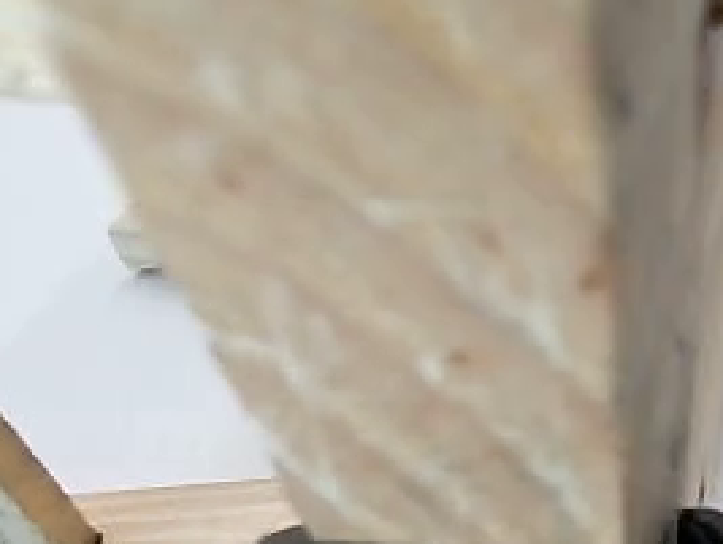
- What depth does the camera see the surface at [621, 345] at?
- Roughly 2 inches
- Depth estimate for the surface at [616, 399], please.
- Roughly 2 inches
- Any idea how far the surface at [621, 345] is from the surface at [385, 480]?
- Roughly 1 inch
